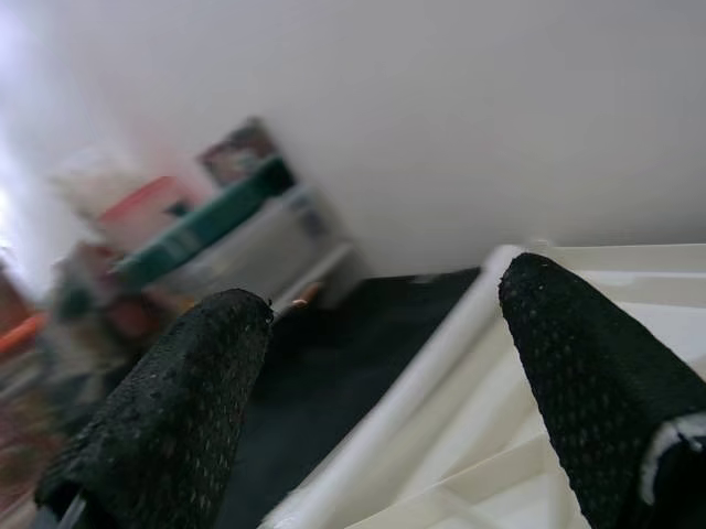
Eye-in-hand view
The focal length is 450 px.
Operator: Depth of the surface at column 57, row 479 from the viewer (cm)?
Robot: 5.4
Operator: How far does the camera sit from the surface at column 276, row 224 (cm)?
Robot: 72.8
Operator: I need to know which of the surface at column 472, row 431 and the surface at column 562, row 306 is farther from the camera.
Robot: surface at column 472, row 431
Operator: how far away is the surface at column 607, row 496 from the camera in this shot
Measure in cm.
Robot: 6.4
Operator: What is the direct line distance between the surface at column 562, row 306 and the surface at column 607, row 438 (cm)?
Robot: 2.3
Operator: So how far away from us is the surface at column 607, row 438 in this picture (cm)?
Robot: 6.4
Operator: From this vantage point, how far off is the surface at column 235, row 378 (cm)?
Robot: 8.0
